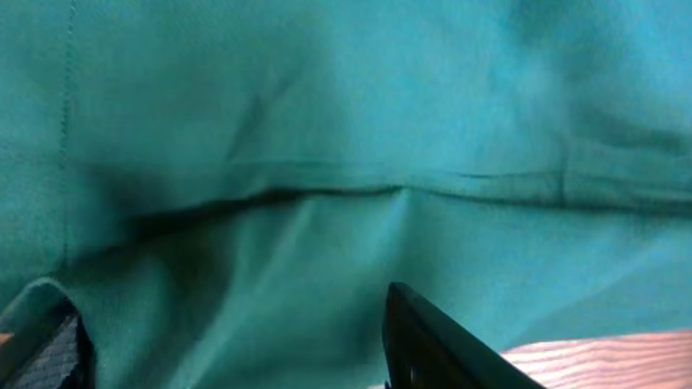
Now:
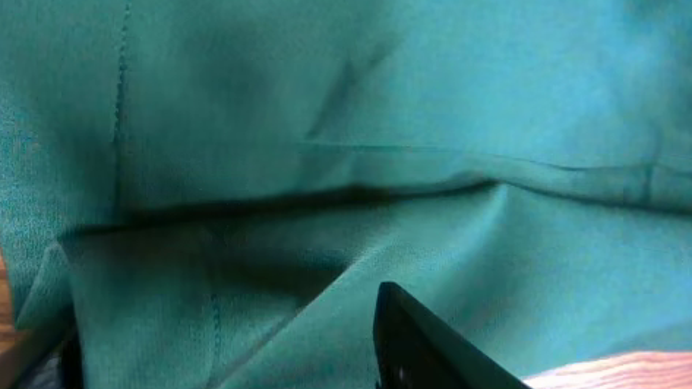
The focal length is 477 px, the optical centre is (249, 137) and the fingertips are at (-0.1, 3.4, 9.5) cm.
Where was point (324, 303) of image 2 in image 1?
[259, 304]
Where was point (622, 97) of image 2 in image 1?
[520, 112]
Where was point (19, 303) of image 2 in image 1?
out of view
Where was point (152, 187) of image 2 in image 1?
[95, 205]
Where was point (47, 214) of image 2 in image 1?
[9, 231]
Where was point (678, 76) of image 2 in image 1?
[570, 92]
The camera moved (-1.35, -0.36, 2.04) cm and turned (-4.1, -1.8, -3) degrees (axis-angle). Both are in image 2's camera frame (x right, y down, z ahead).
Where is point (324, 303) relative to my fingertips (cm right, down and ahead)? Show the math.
Match in image 1: (259, 304)
Lens distortion: small
With the camera's turn undone = (259, 304) rotated by (4.1, 1.8, 3) degrees = (266, 267)
Disparity in x = 266 - 324 = -58 px
Pixels from centre = 266 - 249 = 17 px
Depth = (focal length * move right - pixels from centre * move ahead) / disparity = (477 * (-1.35) - 17 * 2.04) / (-58) = (-643.95 - 34.68) / (-58) = -678.63 / (-58) = 11.7 cm
Right of the camera = (x - centre x) * depth / focal length = (324 - 249) * 11.7 / 477 = 1.8 cm
Down from the camera = (y - centre y) * depth / focal length = (303 - 137) * 11.7 / 477 = 4.1 cm
From the fingertips = (right, down, depth) - fingertips = (1.8, 4.1, 11.7) - (-0.1, 3.4, 9.5) = (1.9, 0.7, 2.2) cm
Between the fingers? no
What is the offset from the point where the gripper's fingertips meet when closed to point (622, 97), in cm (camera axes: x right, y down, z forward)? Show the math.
Match in image 1: (520, 112)
Lens distortion: small
With the camera's turn undone = (520, 112) rotated by (4.1, 1.8, 3) degrees = (544, 92)
Disparity in x = 544 - 622 = -78 px
Pixels from centre = 544 - 249 = 295 px
Depth = (focal length * move right - pixels from centre * move ahead) / disparity = (477 * (-1.35) - 295 * 2.04) / (-78) = (-643.95 - 601.8) / (-78) = -1245.75 / (-78) = 16.0 cm
Right of the camera ≈ 12.7 cm
Down from the camera ≈ -1.4 cm
From the fingertips = (right, down, depth) - fingertips = (12.7, -1.4, 16.0) - (-0.1, 3.4, 9.5) = (12.8, -4.8, 6.5) cm
Between the fingers? no
